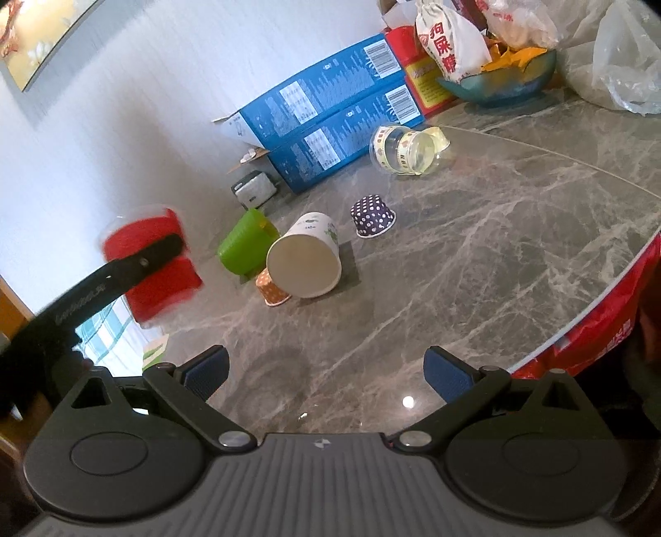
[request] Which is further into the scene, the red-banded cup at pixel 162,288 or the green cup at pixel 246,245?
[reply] the green cup
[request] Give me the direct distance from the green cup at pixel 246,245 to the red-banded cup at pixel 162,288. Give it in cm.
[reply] about 23.2 centimetres
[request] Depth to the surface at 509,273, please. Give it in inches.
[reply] about 7.7 inches
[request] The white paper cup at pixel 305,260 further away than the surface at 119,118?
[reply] no
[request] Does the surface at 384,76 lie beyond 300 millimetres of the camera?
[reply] yes
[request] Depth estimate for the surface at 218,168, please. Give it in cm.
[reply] about 78.0 centimetres
